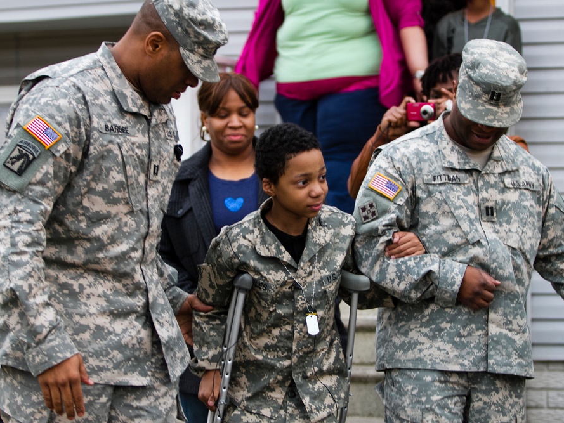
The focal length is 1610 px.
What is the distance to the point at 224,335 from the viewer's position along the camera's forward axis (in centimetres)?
647

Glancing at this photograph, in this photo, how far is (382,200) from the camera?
21.0 feet

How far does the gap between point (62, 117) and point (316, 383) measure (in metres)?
1.80

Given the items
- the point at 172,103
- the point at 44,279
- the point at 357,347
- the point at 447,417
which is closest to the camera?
the point at 44,279

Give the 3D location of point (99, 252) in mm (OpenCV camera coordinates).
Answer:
(-591, 134, 5234)

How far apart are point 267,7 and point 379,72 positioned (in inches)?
38.9

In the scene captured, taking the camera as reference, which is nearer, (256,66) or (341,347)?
(341,347)

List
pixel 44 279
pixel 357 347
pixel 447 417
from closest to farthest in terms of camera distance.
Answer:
pixel 44 279
pixel 447 417
pixel 357 347

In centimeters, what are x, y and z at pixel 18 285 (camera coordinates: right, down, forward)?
(-76, 21, 464)

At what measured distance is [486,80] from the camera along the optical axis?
6160mm

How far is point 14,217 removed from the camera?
15.5 ft

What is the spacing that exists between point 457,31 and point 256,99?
2352 millimetres

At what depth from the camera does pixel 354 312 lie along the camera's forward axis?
661 centimetres

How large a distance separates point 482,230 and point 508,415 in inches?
28.6

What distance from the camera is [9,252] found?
466 cm

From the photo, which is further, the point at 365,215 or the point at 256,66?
the point at 256,66

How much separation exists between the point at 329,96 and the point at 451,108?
3057mm

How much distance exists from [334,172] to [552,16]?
7.23 feet

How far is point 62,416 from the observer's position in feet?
16.6

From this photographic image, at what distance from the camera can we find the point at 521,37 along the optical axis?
36.1 feet

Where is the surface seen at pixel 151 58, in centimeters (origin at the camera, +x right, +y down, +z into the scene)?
(-43, -51, 536)

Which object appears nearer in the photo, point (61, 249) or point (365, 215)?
point (61, 249)

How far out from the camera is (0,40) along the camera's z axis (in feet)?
45.6
